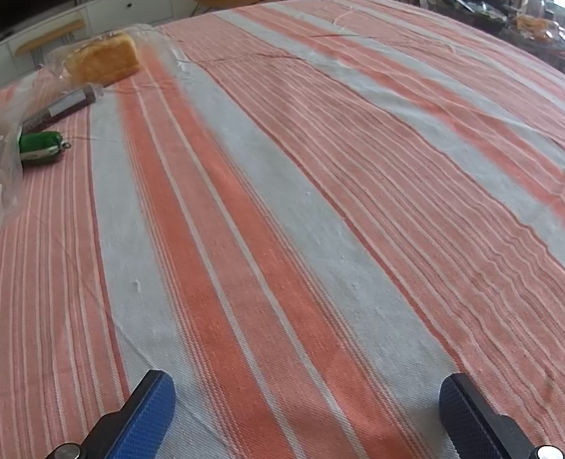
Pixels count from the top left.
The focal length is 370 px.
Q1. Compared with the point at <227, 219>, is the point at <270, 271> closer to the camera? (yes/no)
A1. yes

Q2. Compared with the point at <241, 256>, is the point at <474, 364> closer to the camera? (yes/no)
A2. yes

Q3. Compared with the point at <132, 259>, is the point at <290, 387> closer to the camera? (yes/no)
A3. yes

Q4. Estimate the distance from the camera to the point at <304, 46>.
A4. It's 34.7 cm away.

